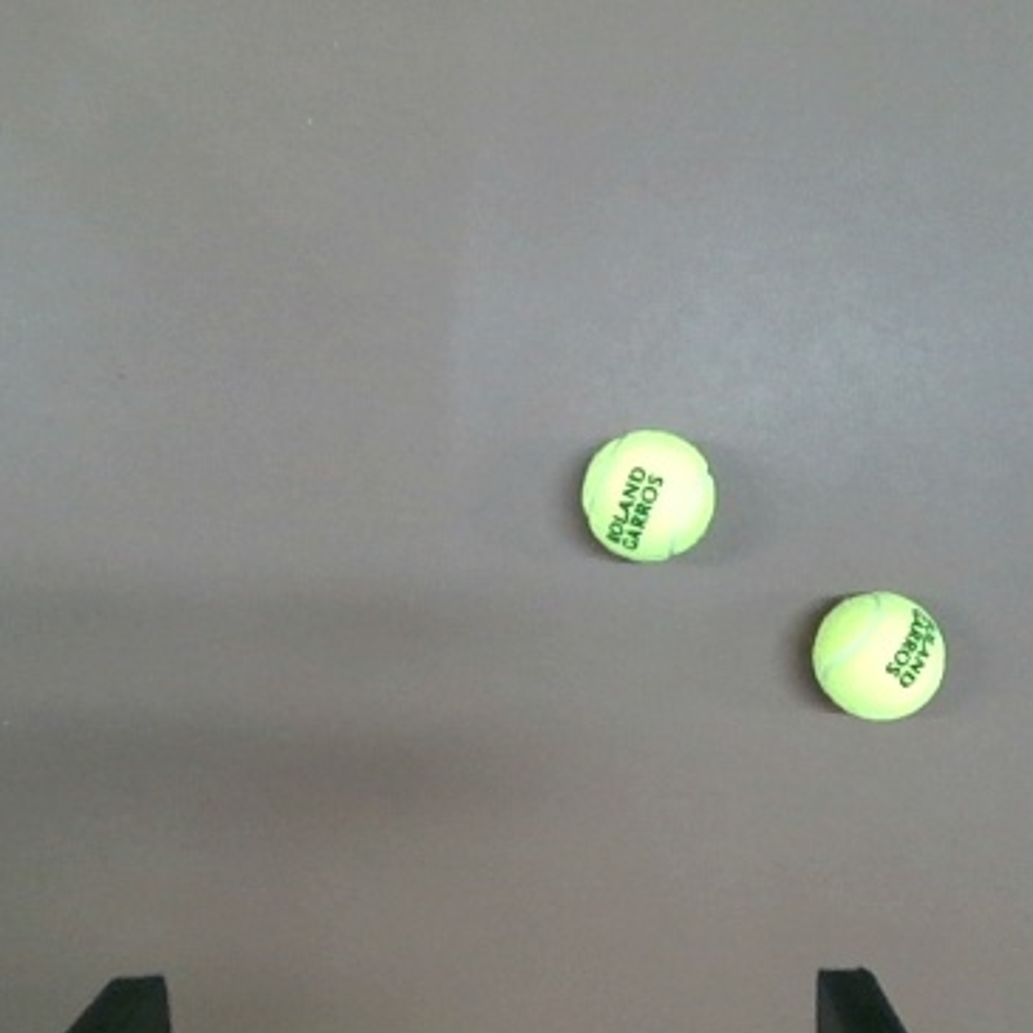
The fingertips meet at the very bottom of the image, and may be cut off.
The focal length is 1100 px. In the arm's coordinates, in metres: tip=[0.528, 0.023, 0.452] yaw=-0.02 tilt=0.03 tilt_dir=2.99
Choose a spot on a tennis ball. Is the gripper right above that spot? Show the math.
Tennis ball: at (646, 491)
Where the gripper would land: (568, 608)
Gap right in the image ~ 0.042 m
Gap up in the image ~ 0.067 m
Image right, in the arm's axes = (cos(yaw), sin(yaw)) = (cos(-0.02), sin(-0.02)) = (1.000, -0.020)
Image up, in the arm's axes = (-sin(yaw), cos(yaw)) = (0.020, 1.000)
Move = gap right * image right + gap up * image up = 0.042 * (1.000, -0.020) + 0.067 * (0.020, 1.000) = (0.043, 0.066) m
Target = tip + move = (0.528, 0.023) + (0.043, 0.066) = (0.571, 0.089) m
Length of the move = sqrt(0.043**2 + 0.066**2) = 0.079 m
Lined up (within 0.02 m)? 0.079 >= 0.02, so no
